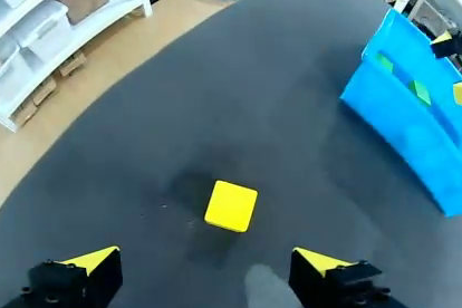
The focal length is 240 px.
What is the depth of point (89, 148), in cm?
20.9
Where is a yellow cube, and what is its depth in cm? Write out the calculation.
Location: (232, 202)
Opposite edges: (210, 200), (252, 213)
Span in pixels = sqrt((252 - 210)^2 + (213 - 200)^2) = 44 px
Actual span ≈ 3.0 cm
Depth = focal length * actual span / span in pixels = 240 * 3.0 / 44 = 16.4 cm
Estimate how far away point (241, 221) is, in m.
0.157
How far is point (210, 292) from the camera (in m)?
0.168
